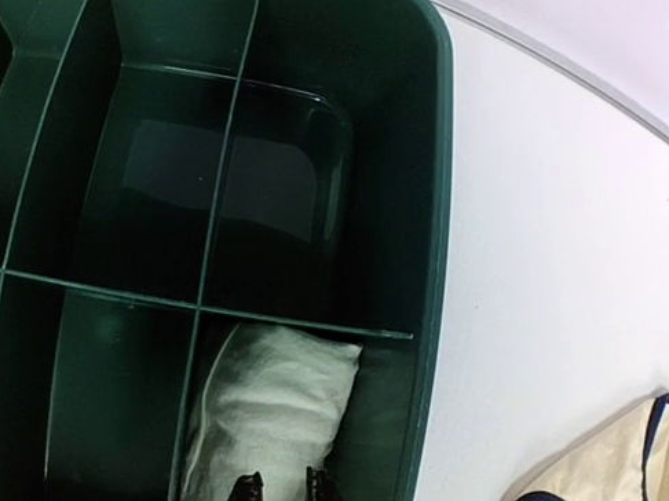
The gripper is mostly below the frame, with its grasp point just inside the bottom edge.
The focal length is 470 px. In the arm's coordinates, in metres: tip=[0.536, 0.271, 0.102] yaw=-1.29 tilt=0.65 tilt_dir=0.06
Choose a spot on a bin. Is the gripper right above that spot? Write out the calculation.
Bin: pixel (141, 139)
Going straight down, the gripper lands at: (256, 443)
Offset right in the picture ≈ -0.045 m
Offset up in the picture ≈ 0.120 m
Picture right, in the arm's axes = (cos(yaw), sin(yaw)) = (cos(-1.29), sin(-1.29)) = (0.277, -0.961)
Picture up, in the arm's axes = (-sin(yaw), cos(yaw)) = (0.961, 0.277)
Move = offset right * picture right + offset up * picture up = -0.045 * (0.277, -0.961) + 0.120 * (0.961, 0.277) = (0.103, 0.076) m
New position = tip + move = (0.536, 0.271) + (0.103, 0.076) = (0.639, 0.347) m
Length of the move = sqrt(0.103^2 + 0.076^2) = 0.128 m
Lined up (within 0.02 m)? 0.128 >= 0.02, so no
